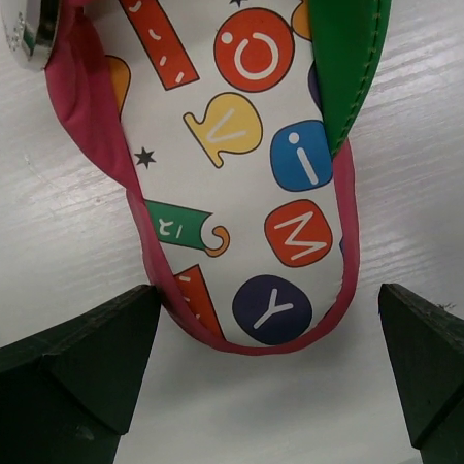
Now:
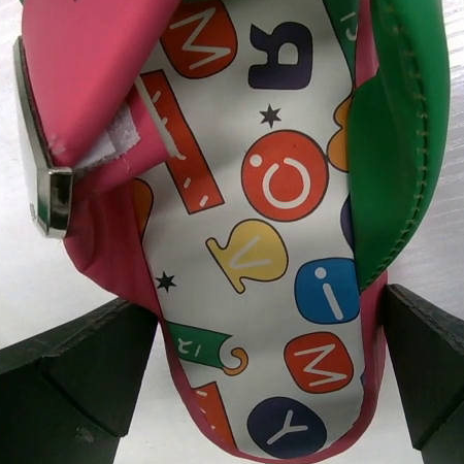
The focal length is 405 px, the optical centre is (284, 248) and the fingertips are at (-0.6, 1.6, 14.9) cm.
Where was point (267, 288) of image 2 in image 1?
[244, 160]
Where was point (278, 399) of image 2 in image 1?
[262, 278]
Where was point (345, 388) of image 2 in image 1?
[326, 257]
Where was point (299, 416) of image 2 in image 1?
[283, 293]
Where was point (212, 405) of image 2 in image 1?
[196, 291]
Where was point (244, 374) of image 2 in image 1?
[227, 254]
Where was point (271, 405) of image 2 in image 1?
[255, 285]
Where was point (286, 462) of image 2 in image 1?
[275, 350]
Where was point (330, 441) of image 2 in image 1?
[316, 319]
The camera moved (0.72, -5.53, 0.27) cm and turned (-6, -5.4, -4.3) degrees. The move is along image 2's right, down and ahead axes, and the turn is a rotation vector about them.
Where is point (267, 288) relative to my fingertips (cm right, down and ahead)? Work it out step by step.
Same point in image 1: (244, 160)
Lens distortion: small
With the camera's turn undone = (244, 160) rotated by (6, 5.4, 4.3) degrees = (290, 113)
Disparity in y = 113 - 288 = -175 px
Pixels from centre = 113 - 248 = -135 px
Depth = (focal length × move down - pixels from centre × move ahead) / disparity = (405 × (-5.53) - (-135) × 0.27) / (-175) = (-2239.65 - (-36.45)) / (-175) = -2203.2 / (-175) = 12.6 cm
Right of the camera = (x - centre x) × depth / focal length = (267 - 284) × 12.6 / 405 = -0.5 cm
Down from the camera = (y - centre y) × depth / focal length = (288 - 248) × 12.6 / 405 = 1.2 cm
From the fingertips = (right, down, depth) - fingertips = (-0.5, 1.2, 12.6) - (-0.6, 1.6, 14.9) = (0.1, -0.4, -2.3) cm
Between the fingers? no
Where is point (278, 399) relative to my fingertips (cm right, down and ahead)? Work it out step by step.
Same point in image 1: (262, 278)
Lens distortion: small
With the camera's turn undone = (262, 278) rotated by (6, 5.4, 4.3) degrees = (300, 235)
Disparity in y = 235 - 399 = -164 px
Pixels from centre = 235 - 248 = -13 px
Depth = (focal length × move down - pixels from centre × move ahead) / disparity = (405 × (-5.53) - (-13) × 0.27) / (-164) = (-2239.65 - (-3.51)) / (-164) = -2236.14 / (-164) = 13.6 cm
Right of the camera = (x - centre x) × depth / focal length = (278 - 284) × 13.6 / 405 = -0.2 cm
Down from the camera = (y - centre y) × depth / focal length = (399 - 248) × 13.6 / 405 = 5.1 cm
From the fingertips = (right, down, depth) - fingertips = (-0.2, 5.1, 13.6) - (-0.6, 1.6, 14.9) = (0.4, 3.5, -1.3) cm
Between the fingers? maybe
